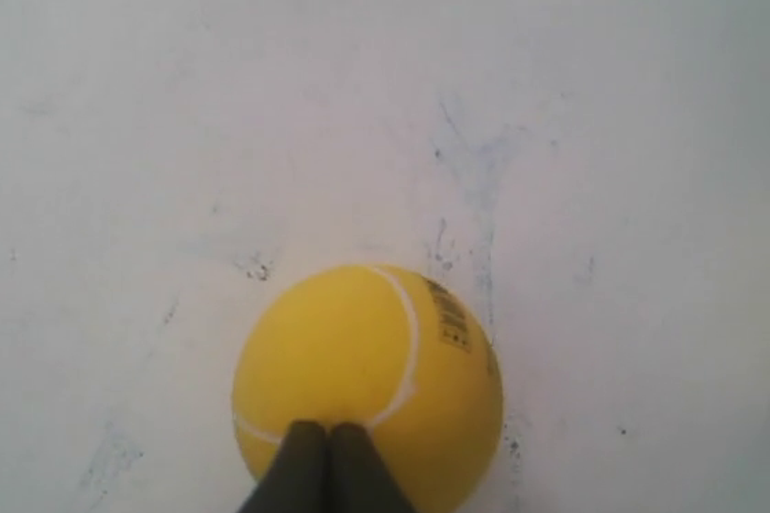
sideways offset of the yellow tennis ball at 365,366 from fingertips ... 8 mm to the right.
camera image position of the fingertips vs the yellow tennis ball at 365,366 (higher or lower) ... Lower.
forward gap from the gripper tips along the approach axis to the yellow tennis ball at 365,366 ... 22 mm.
